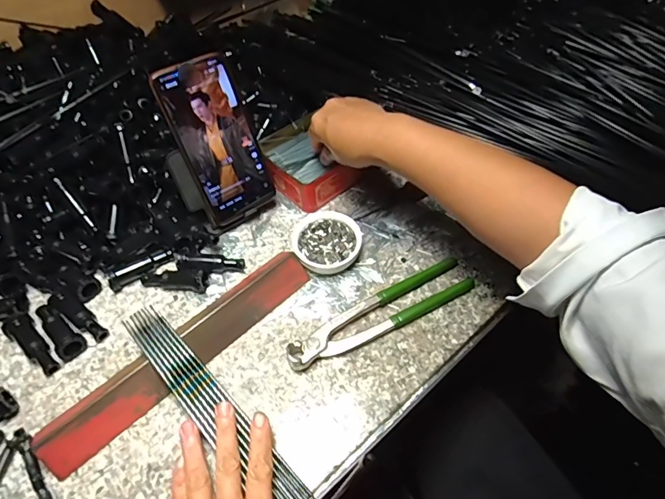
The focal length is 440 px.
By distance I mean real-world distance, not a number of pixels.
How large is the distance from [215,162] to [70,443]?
279 millimetres

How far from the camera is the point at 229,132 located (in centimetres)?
47.0

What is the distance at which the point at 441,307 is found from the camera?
1.480 ft

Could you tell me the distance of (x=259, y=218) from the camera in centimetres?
53.2

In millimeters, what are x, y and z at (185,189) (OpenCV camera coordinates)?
(-154, -65, 475)

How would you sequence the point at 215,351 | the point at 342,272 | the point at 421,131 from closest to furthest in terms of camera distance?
the point at 421,131 < the point at 215,351 < the point at 342,272

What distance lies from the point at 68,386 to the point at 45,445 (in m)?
0.055

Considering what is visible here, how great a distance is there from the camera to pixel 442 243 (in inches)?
19.72

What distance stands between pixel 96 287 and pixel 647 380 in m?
0.476

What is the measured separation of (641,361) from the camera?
258mm

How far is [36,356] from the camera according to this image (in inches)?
16.99

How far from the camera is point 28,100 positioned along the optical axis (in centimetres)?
51.0

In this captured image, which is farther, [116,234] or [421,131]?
[116,234]

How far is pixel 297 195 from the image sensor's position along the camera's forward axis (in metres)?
0.523

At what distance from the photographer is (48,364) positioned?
0.428 m

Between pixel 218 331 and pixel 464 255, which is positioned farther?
pixel 464 255

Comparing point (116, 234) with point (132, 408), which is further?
point (116, 234)

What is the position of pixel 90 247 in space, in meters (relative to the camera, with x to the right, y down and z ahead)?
(-0.261, -0.004, 0.500)

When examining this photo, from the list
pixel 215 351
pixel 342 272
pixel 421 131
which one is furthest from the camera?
pixel 342 272

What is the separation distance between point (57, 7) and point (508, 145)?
0.575 metres

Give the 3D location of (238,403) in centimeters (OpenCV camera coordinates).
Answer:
(-8.1, 13.3, 40.4)

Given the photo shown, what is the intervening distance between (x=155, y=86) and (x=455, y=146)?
283mm

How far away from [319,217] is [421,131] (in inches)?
6.40
